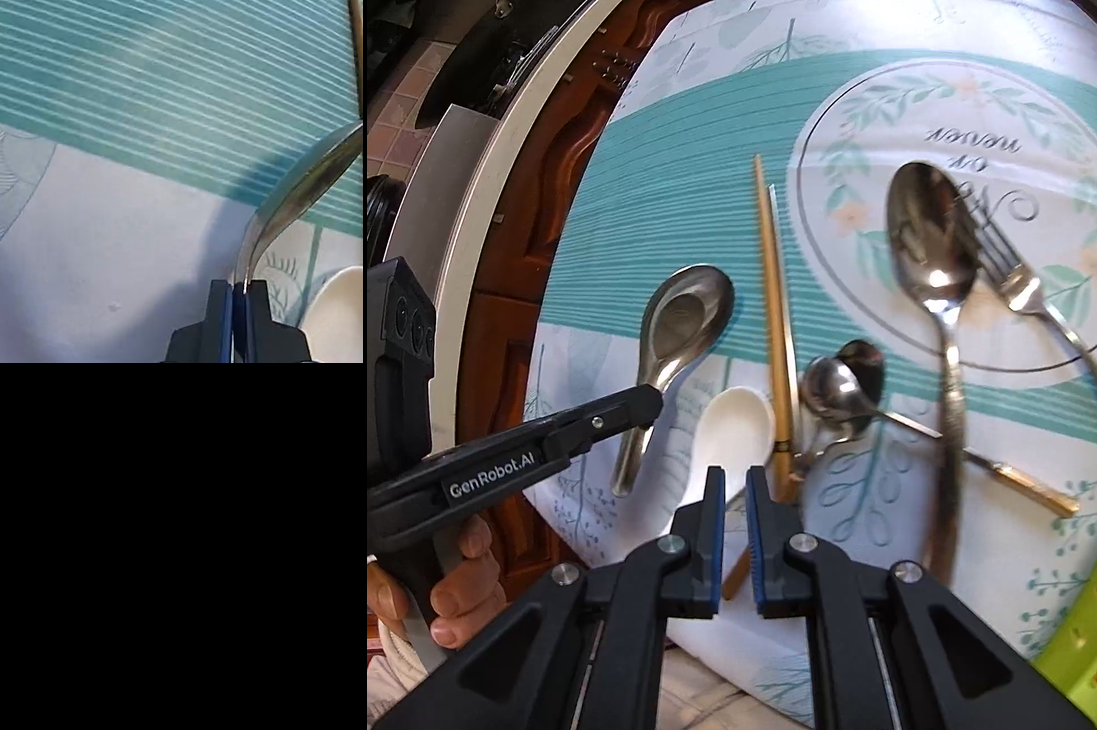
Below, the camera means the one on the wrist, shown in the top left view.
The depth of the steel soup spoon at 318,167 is 12.8 cm.
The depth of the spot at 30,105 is 13.0 cm.
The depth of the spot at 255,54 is 15.2 cm.
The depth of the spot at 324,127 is 15.8 cm.
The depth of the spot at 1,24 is 12.9 cm.
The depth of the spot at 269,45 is 15.4 cm.
